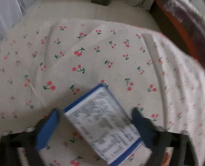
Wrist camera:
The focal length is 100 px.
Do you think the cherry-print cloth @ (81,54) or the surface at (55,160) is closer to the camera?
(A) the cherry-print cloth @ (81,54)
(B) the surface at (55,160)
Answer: B
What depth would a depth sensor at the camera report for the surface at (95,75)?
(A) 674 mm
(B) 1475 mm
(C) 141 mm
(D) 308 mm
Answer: C
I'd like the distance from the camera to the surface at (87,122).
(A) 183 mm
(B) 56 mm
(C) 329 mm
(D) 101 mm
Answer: D
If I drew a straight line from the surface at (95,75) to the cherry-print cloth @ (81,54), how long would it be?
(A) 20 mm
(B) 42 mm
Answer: B
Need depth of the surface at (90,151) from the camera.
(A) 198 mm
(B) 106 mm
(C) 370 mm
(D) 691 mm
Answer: B
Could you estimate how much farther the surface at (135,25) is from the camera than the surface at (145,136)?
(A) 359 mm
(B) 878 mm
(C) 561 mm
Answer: C
